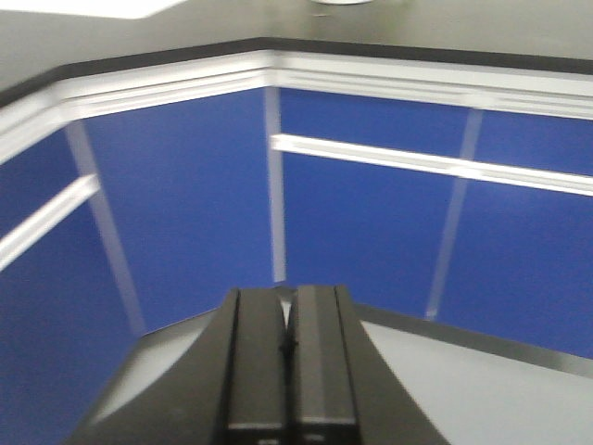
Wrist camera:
> Which is more close to camera, the surface at 365,355 or the surface at 217,207?
the surface at 365,355
> How much distance lies between the surface at 573,273 and the surface at 29,407, point to point, in millimeters?
~1065 mm
> How much distance lies between the surface at 217,207 and the surface at 365,355, point to point, in millimeters?
~945 mm
> Is the surface at 338,197 or is the surface at 45,283 the farther one from the camera?
the surface at 338,197
